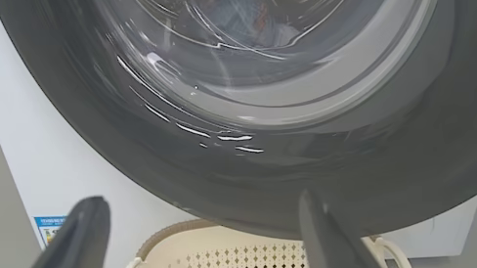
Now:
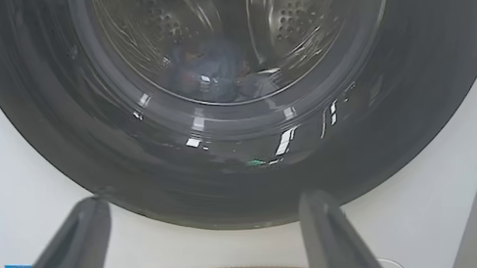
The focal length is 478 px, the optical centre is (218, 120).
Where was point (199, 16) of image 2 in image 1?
out of view
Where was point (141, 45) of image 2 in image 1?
out of view
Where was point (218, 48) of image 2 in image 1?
out of view
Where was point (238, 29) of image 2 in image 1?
out of view
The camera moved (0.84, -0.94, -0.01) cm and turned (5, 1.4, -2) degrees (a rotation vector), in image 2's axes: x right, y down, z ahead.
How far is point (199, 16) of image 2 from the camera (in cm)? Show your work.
Same point in image 1: out of view, so can't triangulate
Estimated depth ≈ 47.5 cm
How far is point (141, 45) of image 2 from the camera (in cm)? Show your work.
Same point in image 1: out of view, so can't triangulate
Estimated depth ≈ 47.9 cm
